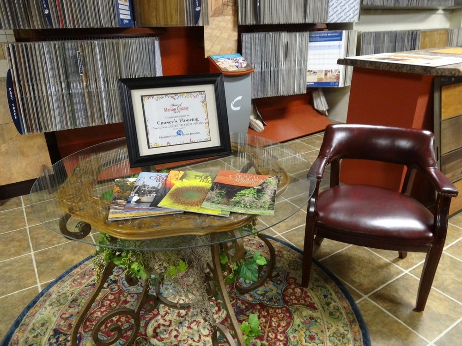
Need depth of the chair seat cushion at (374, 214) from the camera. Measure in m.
2.221
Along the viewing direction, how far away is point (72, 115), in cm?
324.5
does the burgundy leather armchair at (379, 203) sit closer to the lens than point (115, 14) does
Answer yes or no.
yes
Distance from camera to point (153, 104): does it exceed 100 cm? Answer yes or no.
yes
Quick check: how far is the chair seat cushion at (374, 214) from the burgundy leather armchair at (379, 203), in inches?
4.0
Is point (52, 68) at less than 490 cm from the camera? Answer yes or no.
yes
